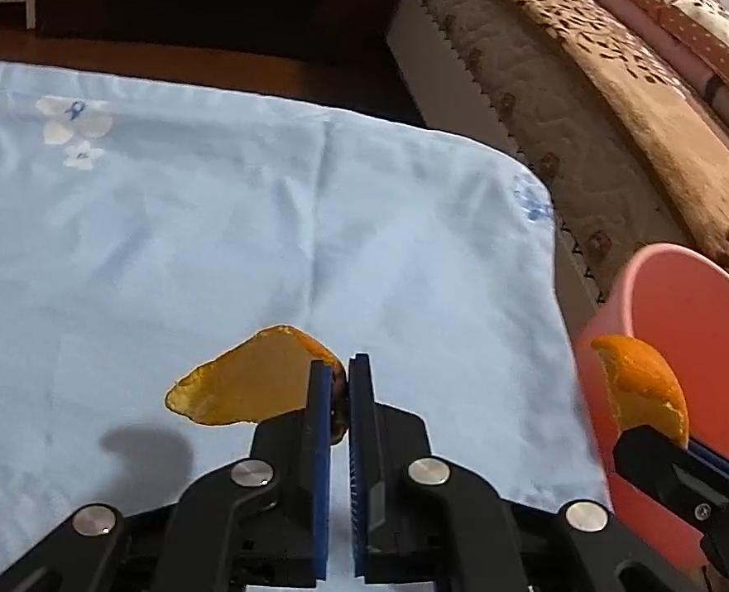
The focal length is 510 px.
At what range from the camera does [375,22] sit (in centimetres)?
117.7

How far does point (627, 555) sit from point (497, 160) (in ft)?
0.98

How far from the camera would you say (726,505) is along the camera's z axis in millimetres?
109

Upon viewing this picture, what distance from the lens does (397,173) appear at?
30.1cm

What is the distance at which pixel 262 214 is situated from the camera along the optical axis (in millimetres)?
258

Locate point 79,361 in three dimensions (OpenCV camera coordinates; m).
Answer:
(-0.115, 0.029, 0.184)

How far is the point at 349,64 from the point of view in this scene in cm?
127.8

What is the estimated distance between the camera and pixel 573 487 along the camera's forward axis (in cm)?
21.2

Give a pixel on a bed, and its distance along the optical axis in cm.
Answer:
(667, 61), 73.4 cm

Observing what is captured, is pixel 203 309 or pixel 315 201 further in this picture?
pixel 315 201

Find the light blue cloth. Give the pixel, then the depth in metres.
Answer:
(5, 293), 0.184 metres

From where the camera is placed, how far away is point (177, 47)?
1.12m

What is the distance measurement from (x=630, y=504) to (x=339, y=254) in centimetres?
20.0

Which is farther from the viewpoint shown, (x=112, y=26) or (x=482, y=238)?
(x=112, y=26)

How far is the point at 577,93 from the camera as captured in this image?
0.63 m

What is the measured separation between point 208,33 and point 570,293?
1.04m

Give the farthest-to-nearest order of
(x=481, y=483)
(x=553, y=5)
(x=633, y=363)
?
(x=553, y=5) → (x=633, y=363) → (x=481, y=483)

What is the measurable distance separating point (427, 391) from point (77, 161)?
214 millimetres

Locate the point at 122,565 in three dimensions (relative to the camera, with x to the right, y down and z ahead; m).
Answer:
(-0.036, 0.042, 0.064)
